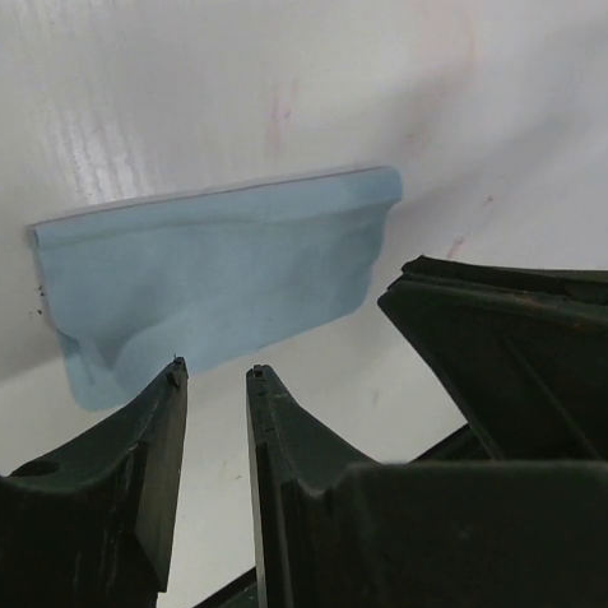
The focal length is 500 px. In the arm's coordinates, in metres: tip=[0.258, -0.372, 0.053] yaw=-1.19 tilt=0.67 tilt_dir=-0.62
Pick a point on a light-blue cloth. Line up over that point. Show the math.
Light-blue cloth: at (214, 277)
Going straight down, the gripper lands at: (168, 324)
Error right in the picture ≈ 0.018 m
Error up in the picture ≈ 0.013 m
Picture right, in the arm's axes = (cos(yaw), sin(yaw)) = (cos(-1.19), sin(-1.19)) = (0.372, -0.928)
Picture up, in the arm's axes = (-sin(yaw), cos(yaw)) = (0.928, 0.372)
Move = error right × picture right + error up × picture up = 0.018 × (0.372, -0.928) + 0.013 × (0.928, 0.372) = (0.019, -0.012) m
Target = tip + move = (0.258, -0.372) + (0.019, -0.012) = (0.277, -0.384) m
Length of the move = √(0.019² + (-0.012)²) = 0.022 m
Lined up before the move (within 0.02 m)? 0.022 ≥ 0.02, so no
